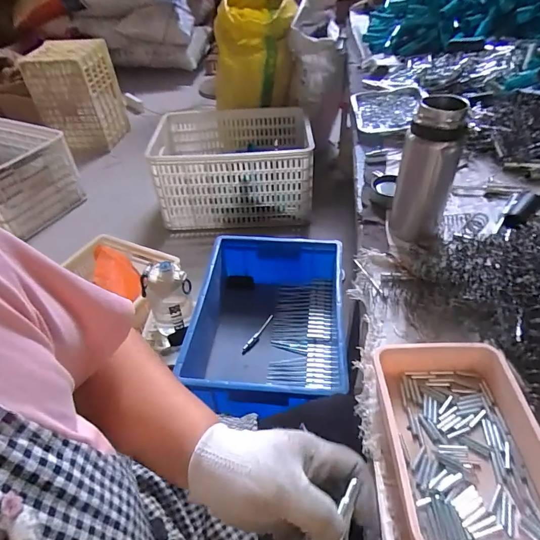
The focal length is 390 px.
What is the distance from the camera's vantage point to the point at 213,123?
1.830 meters

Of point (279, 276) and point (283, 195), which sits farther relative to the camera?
point (283, 195)

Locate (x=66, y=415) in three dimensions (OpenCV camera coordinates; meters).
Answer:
(-0.128, 0.091, 0.247)

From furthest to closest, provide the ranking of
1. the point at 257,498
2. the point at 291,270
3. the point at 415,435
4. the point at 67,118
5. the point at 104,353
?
the point at 67,118 → the point at 291,270 → the point at 415,435 → the point at 104,353 → the point at 257,498

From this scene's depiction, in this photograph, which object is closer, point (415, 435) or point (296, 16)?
point (415, 435)

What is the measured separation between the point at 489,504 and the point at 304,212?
1393mm

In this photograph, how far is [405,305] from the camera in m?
0.537

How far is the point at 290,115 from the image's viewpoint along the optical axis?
173.4 centimetres

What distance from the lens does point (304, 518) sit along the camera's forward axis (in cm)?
25.6

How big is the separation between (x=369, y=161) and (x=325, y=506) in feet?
2.383

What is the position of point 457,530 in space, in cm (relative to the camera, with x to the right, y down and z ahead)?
(16.2, 22.5, 34.0)

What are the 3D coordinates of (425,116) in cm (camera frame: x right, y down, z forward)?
(20.8, -20.5, 52.5)

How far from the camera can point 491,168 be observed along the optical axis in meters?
0.799

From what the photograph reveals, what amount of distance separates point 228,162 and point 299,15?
0.803 meters

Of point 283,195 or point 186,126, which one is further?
point 186,126

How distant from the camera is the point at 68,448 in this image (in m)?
0.237

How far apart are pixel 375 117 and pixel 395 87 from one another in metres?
0.219

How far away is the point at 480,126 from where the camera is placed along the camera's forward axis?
0.858 meters

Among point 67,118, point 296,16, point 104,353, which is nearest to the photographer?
point 104,353

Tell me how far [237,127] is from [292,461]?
1.754 meters

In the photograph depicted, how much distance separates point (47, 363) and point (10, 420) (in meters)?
0.045

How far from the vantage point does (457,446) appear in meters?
0.391

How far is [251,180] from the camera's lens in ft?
5.042
